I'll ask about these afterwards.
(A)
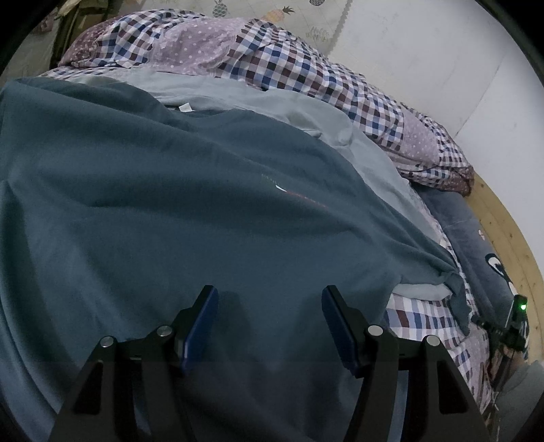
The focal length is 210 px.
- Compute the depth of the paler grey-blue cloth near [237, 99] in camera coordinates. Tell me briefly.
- Close to 0.331m.
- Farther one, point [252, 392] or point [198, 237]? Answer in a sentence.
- That would be point [198, 237].
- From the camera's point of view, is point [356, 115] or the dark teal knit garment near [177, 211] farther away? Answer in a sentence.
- My answer is point [356, 115].
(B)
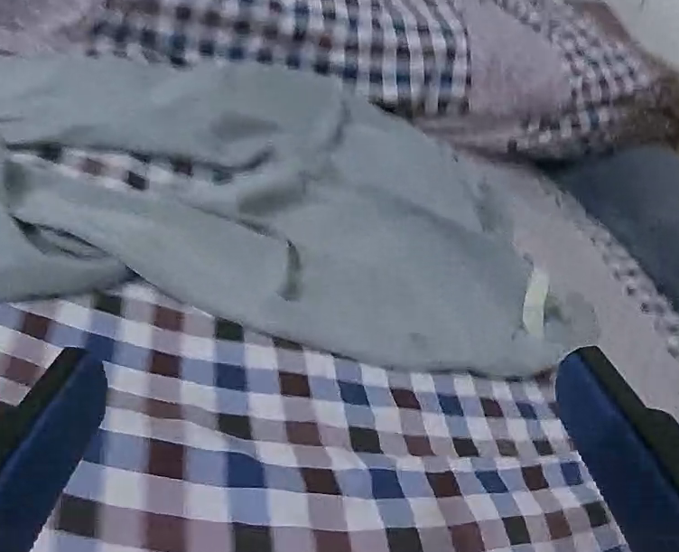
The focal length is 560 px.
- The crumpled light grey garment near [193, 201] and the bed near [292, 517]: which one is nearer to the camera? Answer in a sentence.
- The bed is closer to the camera.
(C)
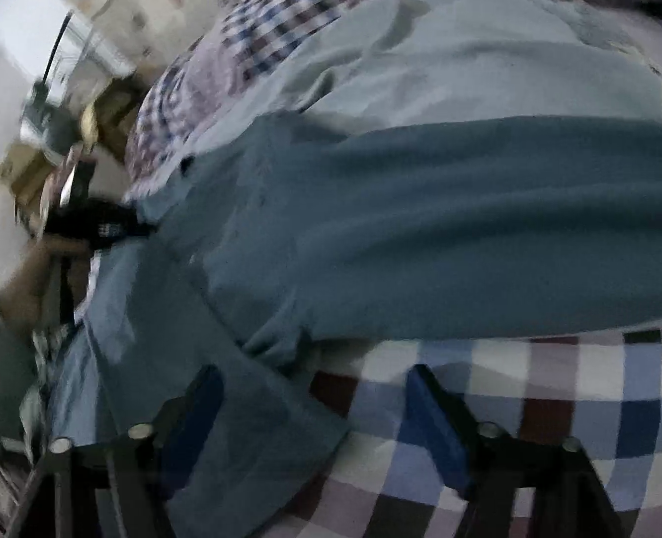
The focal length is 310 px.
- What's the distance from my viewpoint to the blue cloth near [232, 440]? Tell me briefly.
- Maybe 0.126m.
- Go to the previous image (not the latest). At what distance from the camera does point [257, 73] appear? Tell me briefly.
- Maybe 0.762m.
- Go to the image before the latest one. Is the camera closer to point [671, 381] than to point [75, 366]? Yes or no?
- No.
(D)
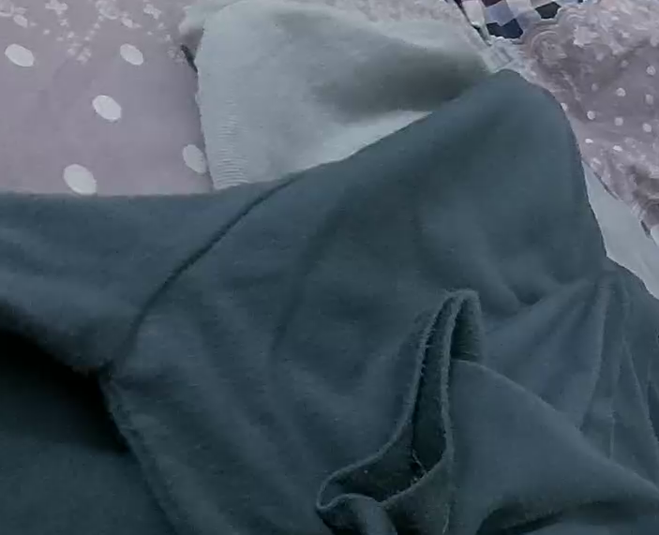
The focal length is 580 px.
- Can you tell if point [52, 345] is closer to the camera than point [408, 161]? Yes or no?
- Yes.
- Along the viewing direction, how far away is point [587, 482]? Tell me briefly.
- Looks like 0.134m.
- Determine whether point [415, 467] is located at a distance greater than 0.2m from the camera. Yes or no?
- No.
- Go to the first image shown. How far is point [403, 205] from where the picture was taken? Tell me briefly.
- 0.378m or so.
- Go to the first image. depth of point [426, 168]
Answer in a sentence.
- The camera is 0.683m from point [426, 168].
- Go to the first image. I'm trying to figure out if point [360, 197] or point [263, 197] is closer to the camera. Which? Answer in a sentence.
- Point [263, 197] sits closer.
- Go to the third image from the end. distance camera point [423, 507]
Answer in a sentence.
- I'd say 0.374m.
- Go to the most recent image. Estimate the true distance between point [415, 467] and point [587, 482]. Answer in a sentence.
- It comes to 0.054m.
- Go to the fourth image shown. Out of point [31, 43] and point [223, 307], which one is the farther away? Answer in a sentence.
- The more distant is point [31, 43].
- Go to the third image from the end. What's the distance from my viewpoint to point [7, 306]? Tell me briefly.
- Around 0.354m.
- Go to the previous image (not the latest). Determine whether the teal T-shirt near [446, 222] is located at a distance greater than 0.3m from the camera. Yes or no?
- No.
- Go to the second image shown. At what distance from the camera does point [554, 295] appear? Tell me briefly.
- Roughly 0.641m.
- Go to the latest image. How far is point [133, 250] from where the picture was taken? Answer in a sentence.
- It's roughly 0.103m from the lens.
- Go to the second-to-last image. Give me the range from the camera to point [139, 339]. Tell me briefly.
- Around 0.221m.
